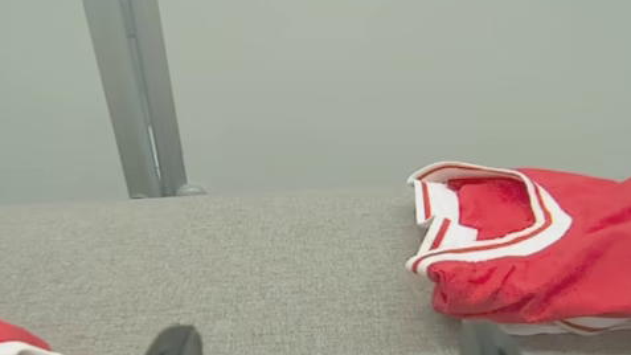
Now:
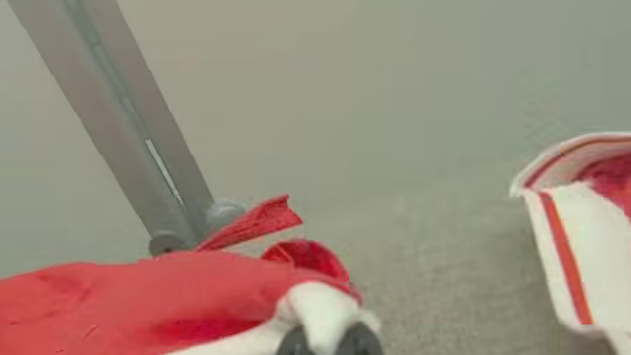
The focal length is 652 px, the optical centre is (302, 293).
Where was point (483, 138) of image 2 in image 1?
[390, 178]
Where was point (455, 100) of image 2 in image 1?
[377, 146]
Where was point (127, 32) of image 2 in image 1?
[159, 39]
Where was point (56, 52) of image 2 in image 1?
[102, 39]
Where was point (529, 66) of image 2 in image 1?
[430, 136]
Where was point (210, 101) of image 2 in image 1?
[205, 104]
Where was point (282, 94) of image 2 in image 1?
[258, 112]
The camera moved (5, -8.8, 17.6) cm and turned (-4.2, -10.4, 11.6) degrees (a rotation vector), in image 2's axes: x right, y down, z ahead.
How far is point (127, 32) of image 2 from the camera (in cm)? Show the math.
Match in image 1: (159, 39)
Lens distortion: small
Without the rotation = (159, 39) rotated by (4.2, 10.4, -11.6) degrees = (224, 14)
Disparity in x = 224 - 127 = 97 px
Pixels from centre = 224 - 302 = -78 px
Depth = (focal length * move right - pixels from centre * move ahead) / disparity = (652 * 5 - (-78) * 17.6) / 97 = (3260 - (-1372.8)) / 97 = 4632.8 / 97 = 47.8 cm
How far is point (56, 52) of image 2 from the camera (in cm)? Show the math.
Match in image 1: (102, 39)
Lens distortion: small
Without the rotation = (102, 39) rotated by (4.2, 10.4, -11.6) degrees = (171, 29)
Disparity in x = 171 - 56 = 115 px
Pixels from centre = 171 - 302 = -131 px
Depth = (focal length * move right - pixels from centre * move ahead) / disparity = (652 * 5 - (-131) * 17.6) / 115 = (3260 - (-2305.6)) / 115 = 5565.6 / 115 = 48.4 cm
